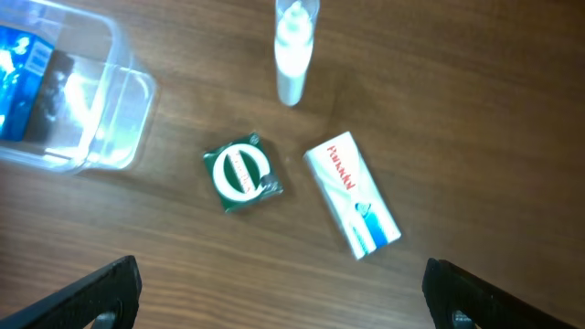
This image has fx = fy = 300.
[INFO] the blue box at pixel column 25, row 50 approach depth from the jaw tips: 24.3 centimetres
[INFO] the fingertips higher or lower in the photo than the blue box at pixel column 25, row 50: Lower
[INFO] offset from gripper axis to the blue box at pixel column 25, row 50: Left by 26.8 centimetres, up by 5.2 centimetres
